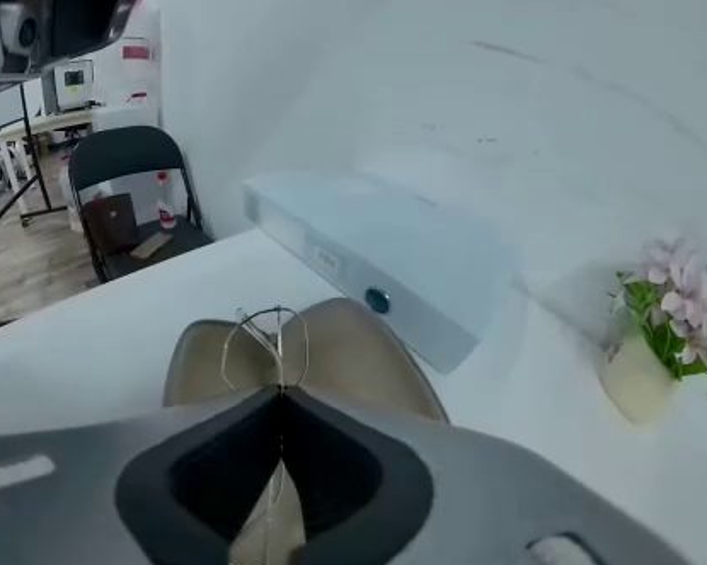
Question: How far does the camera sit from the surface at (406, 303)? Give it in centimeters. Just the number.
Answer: 21

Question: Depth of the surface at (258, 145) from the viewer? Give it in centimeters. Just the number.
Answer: 57

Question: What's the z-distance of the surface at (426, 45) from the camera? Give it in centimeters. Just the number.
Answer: 30

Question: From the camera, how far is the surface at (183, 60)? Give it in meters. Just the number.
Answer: 0.59

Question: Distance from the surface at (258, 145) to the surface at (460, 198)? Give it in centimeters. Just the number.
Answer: 49

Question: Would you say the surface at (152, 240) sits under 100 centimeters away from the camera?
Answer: Yes

